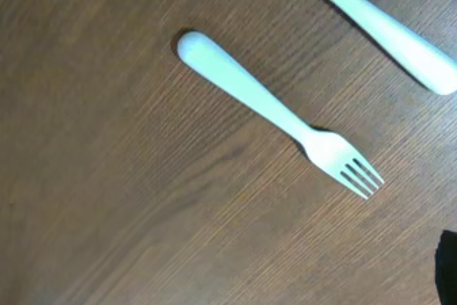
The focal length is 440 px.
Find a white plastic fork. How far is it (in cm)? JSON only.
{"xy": [330, 149], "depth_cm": 29.2}
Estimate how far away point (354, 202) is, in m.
0.31
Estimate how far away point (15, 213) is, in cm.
33.9
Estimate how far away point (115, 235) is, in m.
0.33
